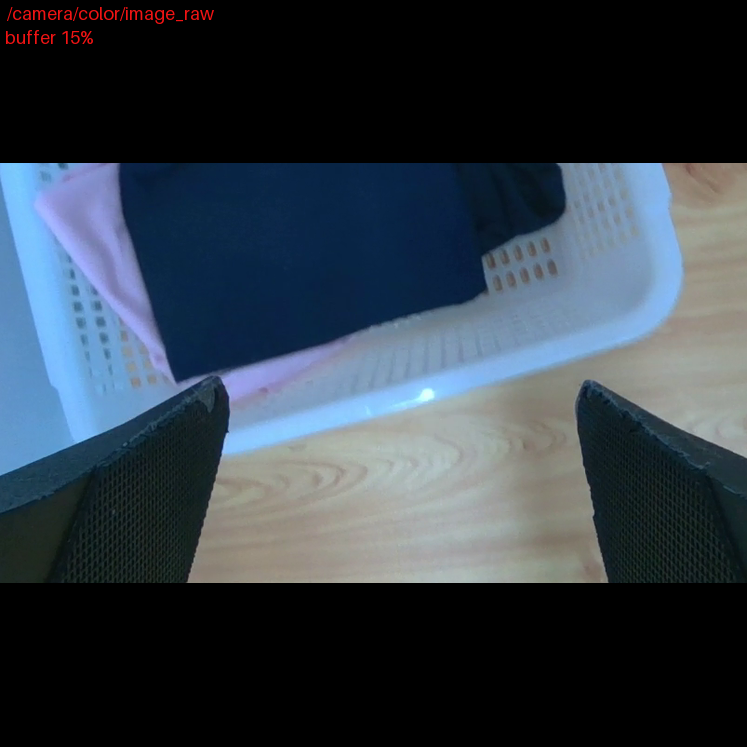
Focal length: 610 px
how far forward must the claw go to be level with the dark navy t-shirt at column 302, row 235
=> 21.1 cm
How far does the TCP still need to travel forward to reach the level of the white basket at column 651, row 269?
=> 13.8 cm
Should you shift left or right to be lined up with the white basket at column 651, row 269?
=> right
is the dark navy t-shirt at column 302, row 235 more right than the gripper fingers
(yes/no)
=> no
